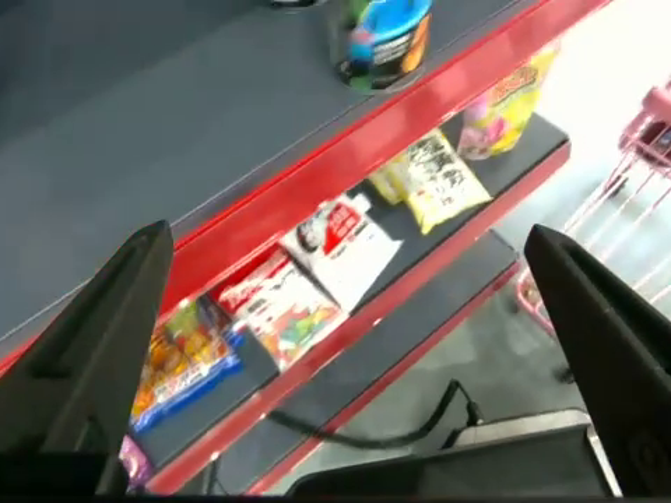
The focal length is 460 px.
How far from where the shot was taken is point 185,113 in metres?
0.318

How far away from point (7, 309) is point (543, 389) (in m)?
1.157

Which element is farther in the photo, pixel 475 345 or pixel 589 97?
pixel 589 97

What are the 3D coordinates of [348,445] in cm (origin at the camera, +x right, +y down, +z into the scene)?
(3.1, 43.6, 101.9)

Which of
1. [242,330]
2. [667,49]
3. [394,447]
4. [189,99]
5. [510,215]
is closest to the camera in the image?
[189,99]

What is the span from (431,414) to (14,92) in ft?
3.395

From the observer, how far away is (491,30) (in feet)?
1.118

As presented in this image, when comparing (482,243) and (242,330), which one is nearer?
(242,330)

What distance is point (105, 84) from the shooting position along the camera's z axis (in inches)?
13.31

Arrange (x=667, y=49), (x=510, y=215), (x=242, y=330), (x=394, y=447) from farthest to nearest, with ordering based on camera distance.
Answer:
1. (x=667, y=49)
2. (x=510, y=215)
3. (x=394, y=447)
4. (x=242, y=330)

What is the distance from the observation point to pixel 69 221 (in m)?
0.284

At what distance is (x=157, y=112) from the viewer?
32.0cm

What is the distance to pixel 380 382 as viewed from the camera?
1042 millimetres

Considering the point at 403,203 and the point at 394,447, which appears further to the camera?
the point at 394,447

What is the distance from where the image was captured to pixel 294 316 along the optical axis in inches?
26.05

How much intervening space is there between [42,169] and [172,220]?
0.109 m

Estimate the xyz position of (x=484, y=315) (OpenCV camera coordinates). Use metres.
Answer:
(0.385, 0.166, 1.190)

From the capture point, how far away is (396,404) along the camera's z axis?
110.8 centimetres

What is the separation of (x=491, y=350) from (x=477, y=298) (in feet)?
0.490

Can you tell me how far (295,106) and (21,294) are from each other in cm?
20.7

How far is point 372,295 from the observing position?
700mm

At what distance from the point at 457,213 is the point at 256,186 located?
0.518 meters

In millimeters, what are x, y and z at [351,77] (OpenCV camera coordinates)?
(11, -117, 311)
